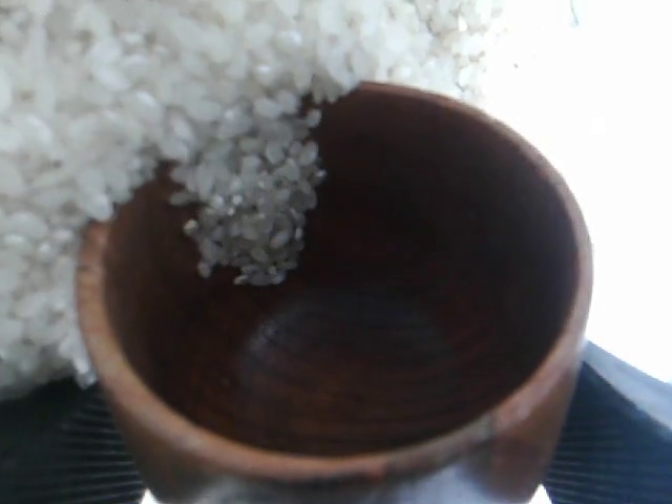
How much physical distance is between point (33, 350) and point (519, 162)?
3.29 inches

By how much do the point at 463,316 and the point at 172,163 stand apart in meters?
0.07

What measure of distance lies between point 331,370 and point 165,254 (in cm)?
4.6

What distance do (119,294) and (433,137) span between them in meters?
0.06

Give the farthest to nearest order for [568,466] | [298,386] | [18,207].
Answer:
[298,386], [568,466], [18,207]

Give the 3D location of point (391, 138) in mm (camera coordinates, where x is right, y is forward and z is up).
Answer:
(11, 98, 18)

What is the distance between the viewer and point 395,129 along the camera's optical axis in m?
0.10

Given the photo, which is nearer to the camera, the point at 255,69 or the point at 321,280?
the point at 255,69

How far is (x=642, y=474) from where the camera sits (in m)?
0.07

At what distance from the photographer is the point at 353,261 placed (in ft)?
0.39

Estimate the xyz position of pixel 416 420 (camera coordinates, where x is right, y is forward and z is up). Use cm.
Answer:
(1.7, 10.9, -4.0)

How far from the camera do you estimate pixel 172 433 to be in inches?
2.38

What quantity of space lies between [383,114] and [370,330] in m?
0.05

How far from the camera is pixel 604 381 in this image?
0.08m

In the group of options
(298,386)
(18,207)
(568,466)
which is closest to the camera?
(18,207)

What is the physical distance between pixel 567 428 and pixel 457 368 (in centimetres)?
2.7

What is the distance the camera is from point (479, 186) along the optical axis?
0.10m

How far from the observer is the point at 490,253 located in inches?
4.07

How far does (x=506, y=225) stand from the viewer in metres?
0.10

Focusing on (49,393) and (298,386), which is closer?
(49,393)

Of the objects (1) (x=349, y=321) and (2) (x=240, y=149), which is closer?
(2) (x=240, y=149)

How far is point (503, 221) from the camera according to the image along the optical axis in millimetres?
97

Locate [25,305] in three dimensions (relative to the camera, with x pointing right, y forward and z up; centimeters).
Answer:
(-4.4, 7.5, -1.1)
